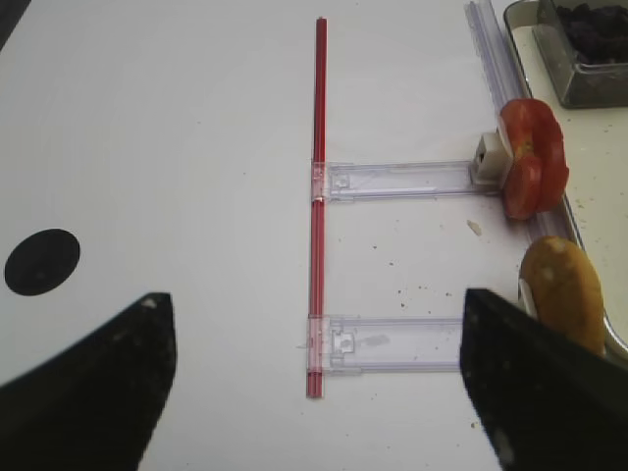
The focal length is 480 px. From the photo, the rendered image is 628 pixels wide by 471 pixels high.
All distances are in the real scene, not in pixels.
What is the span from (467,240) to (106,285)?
281mm

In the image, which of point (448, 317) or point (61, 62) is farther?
point (61, 62)

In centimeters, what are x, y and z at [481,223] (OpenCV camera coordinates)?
(13.0, 0.8, 37.7)

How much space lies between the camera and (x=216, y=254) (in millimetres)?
382

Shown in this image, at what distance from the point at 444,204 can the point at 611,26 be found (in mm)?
230

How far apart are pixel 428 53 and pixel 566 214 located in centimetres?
22.3

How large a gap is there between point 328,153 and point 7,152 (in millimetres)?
309

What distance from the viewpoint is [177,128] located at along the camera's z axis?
1.522ft

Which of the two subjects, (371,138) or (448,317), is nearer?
(448,317)

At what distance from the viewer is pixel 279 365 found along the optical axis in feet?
1.080

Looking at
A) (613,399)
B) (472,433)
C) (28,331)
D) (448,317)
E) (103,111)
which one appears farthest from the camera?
(103,111)

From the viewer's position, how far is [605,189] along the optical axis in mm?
381

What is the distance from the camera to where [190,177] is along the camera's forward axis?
1.406 ft

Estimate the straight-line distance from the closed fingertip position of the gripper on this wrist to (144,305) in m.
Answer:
0.042

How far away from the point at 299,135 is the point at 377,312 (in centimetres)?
18.4

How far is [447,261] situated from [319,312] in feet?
0.340

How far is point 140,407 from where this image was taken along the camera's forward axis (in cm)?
10.2

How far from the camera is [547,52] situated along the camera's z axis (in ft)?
1.515

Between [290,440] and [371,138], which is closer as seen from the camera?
[290,440]

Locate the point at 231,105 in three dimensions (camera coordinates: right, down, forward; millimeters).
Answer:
(-83, -106, 474)

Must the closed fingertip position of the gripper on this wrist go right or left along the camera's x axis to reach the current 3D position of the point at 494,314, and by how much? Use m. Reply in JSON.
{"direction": "right", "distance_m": 0.037}

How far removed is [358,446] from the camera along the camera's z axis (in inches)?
11.71

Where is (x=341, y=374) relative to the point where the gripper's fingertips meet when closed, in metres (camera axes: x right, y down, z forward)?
(0.017, 0.080, 0.201)

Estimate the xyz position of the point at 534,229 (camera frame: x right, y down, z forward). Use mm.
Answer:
(167, 12, 369)

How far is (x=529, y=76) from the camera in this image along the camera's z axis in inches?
18.05

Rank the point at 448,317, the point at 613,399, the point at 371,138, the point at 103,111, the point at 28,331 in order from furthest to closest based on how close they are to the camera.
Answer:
1. the point at 103,111
2. the point at 371,138
3. the point at 28,331
4. the point at 448,317
5. the point at 613,399

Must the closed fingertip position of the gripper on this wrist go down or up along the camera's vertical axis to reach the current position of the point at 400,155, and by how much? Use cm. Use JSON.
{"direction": "up", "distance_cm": 7.8}
